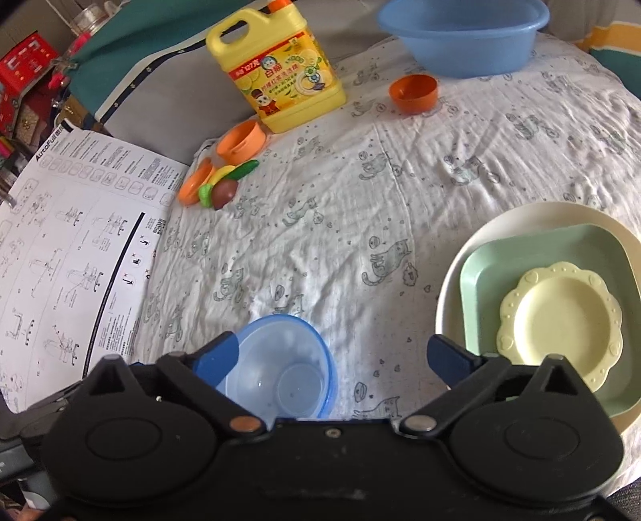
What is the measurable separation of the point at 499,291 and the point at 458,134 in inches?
7.80

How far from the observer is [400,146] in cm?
32.6

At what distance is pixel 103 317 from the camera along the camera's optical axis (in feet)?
1.39

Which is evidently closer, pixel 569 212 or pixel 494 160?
pixel 569 212

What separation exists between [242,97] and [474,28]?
49.7cm

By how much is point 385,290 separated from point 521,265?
0.368 ft

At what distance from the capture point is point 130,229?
0.53 metres

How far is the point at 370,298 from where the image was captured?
24.5 cm

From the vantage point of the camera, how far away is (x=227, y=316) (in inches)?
12.21

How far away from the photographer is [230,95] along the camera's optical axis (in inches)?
21.65

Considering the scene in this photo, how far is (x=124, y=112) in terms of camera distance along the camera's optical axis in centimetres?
56.1

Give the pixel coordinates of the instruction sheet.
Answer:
(72,256)

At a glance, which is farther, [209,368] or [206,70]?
[206,70]

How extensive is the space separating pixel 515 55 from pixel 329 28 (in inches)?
13.58

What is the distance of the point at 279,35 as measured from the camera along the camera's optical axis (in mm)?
324

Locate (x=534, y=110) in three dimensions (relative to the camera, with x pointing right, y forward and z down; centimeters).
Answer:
(23.9, 25.7, -18.2)

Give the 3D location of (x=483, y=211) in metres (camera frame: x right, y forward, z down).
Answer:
(0.131, 0.233, -0.046)

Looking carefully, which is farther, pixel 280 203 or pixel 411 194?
pixel 280 203
